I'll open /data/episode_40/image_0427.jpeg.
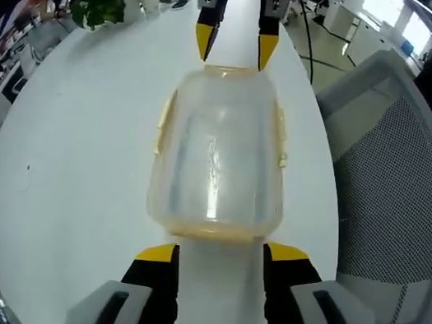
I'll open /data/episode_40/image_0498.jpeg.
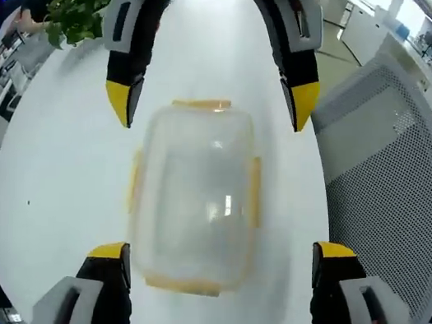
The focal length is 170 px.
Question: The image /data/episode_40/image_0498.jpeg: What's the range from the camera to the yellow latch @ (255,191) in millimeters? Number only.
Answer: 215

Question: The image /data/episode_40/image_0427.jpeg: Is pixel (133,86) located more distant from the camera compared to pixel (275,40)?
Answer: Yes.

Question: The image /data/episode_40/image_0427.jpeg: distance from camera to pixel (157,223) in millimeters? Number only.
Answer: 193

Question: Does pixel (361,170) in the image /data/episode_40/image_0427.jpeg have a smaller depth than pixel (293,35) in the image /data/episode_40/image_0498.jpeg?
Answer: No.

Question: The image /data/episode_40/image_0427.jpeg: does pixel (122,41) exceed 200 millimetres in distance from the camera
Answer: Yes.

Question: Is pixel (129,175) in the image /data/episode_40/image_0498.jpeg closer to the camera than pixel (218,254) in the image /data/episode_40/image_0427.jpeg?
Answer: No.

